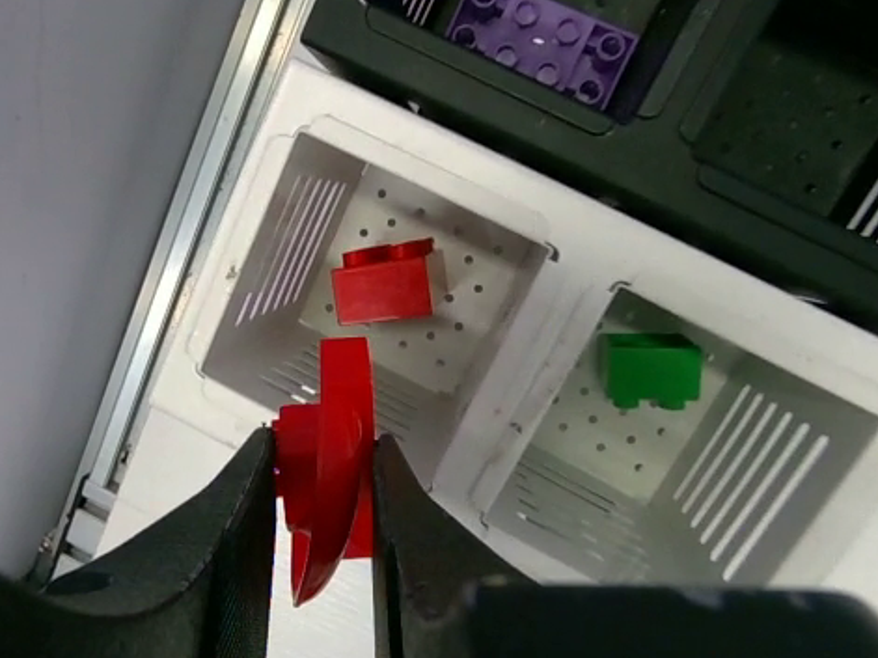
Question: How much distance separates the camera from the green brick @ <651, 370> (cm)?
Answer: approx. 25.8 cm

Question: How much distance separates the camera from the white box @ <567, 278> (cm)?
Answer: approx. 18.8 cm

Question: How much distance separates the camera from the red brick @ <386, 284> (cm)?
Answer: approx. 24.0 cm

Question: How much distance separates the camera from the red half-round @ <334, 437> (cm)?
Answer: approx. 13.1 cm

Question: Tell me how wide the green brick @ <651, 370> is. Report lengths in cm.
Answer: approx. 3.3 cm

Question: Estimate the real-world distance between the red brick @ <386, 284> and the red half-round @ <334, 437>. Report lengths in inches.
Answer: approx. 4.6 in

